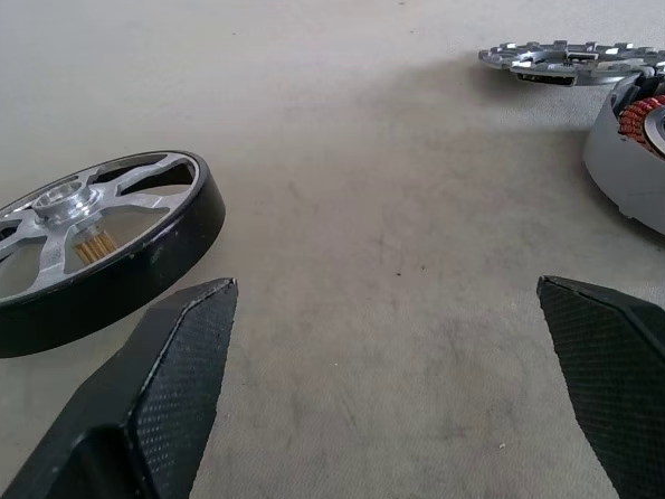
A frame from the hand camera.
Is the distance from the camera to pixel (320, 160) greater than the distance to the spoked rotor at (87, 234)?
yep
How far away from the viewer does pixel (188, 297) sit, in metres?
That's 0.086 m.
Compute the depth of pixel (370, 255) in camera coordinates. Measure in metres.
Roughly 0.151 m.
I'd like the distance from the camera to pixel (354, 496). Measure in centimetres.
Approximately 10.0 cm.
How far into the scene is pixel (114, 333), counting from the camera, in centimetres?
Estimated at 13.6 cm.
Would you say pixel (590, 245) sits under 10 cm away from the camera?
nope
